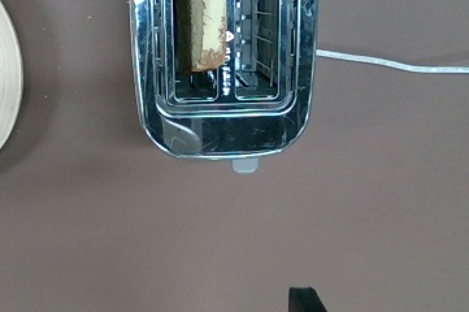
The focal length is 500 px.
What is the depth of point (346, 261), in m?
0.667
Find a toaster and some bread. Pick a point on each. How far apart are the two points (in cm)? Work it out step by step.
Toaster: pixel (224, 133), depth ~ 43.8 cm
Bread: pixel (207, 1), depth ~ 37.2 cm
Offset in the image plane ~ 10.1 cm
Depth offset = 43.8 - 37.2 = 6.6 cm
Straight-line distance = sqrt(offset in the image plane**2 + depth offset**2) = sqrt(10.1**2 + 6.6**2) = 12.1 cm
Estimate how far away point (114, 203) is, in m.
0.643
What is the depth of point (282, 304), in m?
0.680
